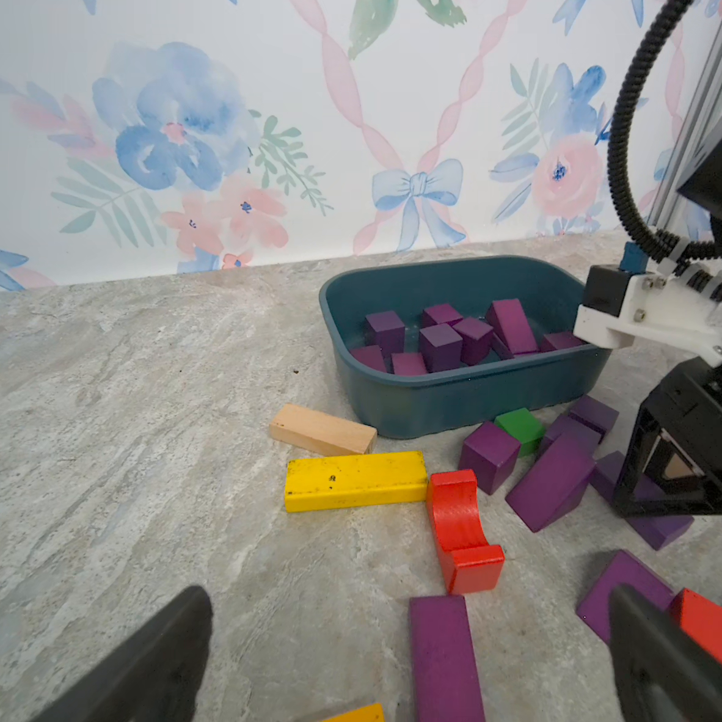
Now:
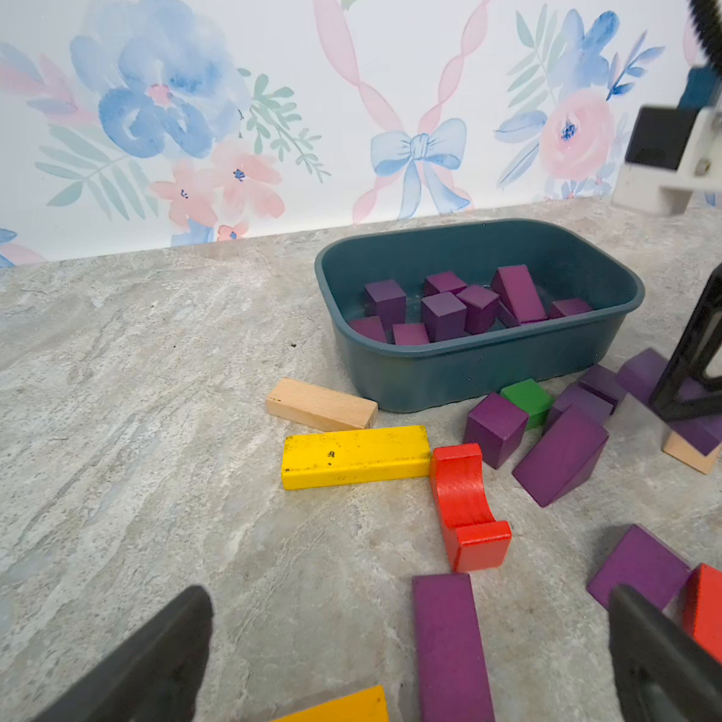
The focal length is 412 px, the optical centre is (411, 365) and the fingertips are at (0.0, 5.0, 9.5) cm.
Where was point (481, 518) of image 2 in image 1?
[475, 542]
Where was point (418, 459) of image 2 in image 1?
[415, 484]
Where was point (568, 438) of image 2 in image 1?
[559, 466]
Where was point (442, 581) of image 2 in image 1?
[438, 602]
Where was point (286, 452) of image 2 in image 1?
[288, 475]
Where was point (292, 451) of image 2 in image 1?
[295, 474]
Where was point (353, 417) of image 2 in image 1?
[353, 442]
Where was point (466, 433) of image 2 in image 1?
[461, 459]
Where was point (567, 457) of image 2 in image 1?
[558, 484]
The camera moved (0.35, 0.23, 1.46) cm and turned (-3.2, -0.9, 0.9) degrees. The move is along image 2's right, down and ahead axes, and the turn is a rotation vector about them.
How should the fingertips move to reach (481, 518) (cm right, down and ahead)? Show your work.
In image 1: (475, 542)
Lens distortion: small
Without the rotation = (475, 542) rotated by (3.2, 0.9, -0.9) degrees = (483, 515)
Disparity in y = 515 - 518 = -3 px, too small to triangulate
Depth by eye ≈ 22.6 cm
Right of the camera ≈ 3.8 cm
Down from the camera ≈ 7.8 cm
Offset = (right, down, depth) - fingertips = (3.8, 7.8, 22.6) - (0.0, 5.0, 9.5) = (3.8, 2.8, 13.1) cm
If I closed now, would that point be between the fingertips? no
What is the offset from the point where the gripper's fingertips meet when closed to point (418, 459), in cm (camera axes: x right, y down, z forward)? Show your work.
In image 1: (415, 484)
Lens distortion: small
Without the rotation = (415, 484) rotated by (3.2, 0.9, -0.9) degrees = (423, 459)
Disparity in x = 423 - 418 = 5 px, too small to triangulate
Depth by eye ≈ 24.9 cm
Right of the camera ≈ 0.4 cm
Down from the camera ≈ 5.3 cm
Offset = (right, down, depth) - fingertips = (0.4, 5.3, 24.9) - (0.0, 5.0, 9.5) = (0.4, 0.3, 15.4) cm
If I closed now, would that point be between the fingertips? no
